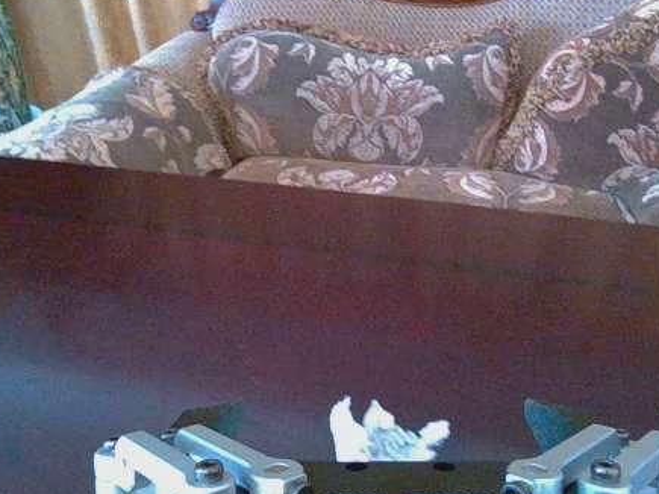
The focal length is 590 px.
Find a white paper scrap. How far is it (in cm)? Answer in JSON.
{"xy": [385, 432], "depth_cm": 24.8}
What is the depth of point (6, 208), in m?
0.425
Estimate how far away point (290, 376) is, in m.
0.288
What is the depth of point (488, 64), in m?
1.280
